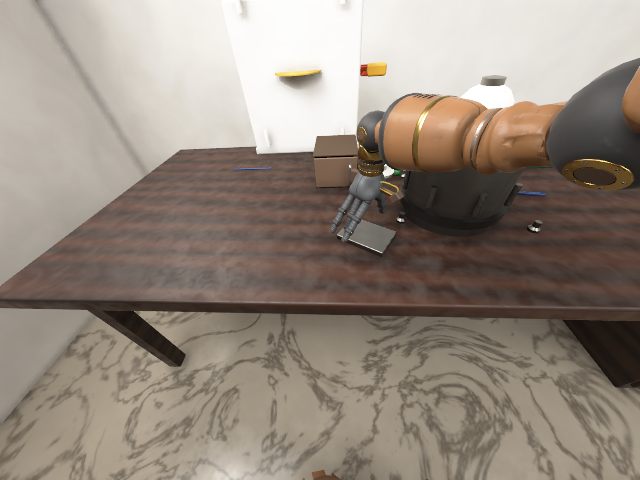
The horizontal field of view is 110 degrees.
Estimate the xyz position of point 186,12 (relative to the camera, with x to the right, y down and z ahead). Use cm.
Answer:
(-67.0, -114.1, 112.5)

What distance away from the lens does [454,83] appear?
4.135 feet

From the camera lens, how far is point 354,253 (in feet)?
1.99

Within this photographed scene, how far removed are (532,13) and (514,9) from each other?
0.09 metres

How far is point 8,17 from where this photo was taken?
3.390ft

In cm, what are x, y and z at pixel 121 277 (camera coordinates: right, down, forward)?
(-52.6, 9.9, 59.4)

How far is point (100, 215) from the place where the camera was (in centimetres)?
82.5

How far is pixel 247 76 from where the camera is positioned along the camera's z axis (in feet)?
3.04

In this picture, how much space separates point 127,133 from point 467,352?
8.093ft

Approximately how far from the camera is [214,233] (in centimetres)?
70.6

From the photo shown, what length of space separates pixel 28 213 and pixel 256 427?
148.3 cm

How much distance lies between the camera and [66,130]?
1.25m

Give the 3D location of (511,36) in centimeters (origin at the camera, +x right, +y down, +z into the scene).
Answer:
(95.5, -101.5, 111.9)

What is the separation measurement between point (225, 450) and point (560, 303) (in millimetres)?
1200

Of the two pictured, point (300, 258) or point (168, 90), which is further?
point (168, 90)

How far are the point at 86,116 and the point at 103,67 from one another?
0.990ft

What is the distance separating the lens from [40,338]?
1.14m

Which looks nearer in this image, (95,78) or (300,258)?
(300,258)

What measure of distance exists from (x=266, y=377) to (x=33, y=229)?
1.36 meters

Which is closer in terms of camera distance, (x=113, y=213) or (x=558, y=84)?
(x=113, y=213)

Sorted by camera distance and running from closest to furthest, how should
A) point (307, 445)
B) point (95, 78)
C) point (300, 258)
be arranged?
point (300, 258), point (307, 445), point (95, 78)

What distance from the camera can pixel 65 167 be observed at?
1.25 metres

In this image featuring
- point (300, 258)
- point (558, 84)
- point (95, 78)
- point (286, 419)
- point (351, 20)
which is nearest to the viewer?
point (300, 258)
